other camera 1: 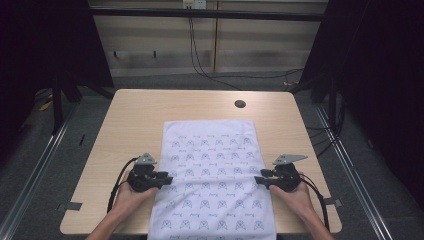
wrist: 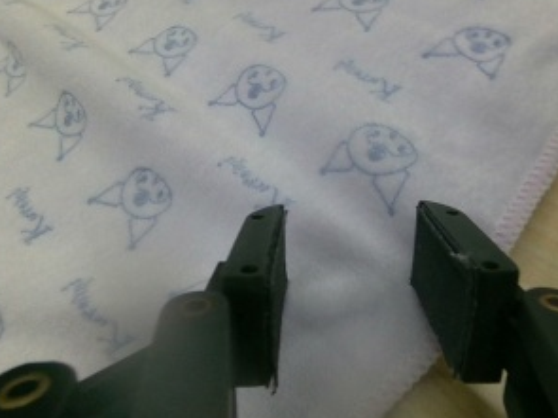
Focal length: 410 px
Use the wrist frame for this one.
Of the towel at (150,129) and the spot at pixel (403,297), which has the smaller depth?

the spot at pixel (403,297)

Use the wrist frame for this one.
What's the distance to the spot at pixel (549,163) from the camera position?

10.2 cm

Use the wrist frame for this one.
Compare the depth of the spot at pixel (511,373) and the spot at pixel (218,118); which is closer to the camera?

the spot at pixel (511,373)

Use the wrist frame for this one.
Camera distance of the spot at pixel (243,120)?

14.7 cm

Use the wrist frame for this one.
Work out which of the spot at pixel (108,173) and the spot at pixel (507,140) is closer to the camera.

the spot at pixel (507,140)

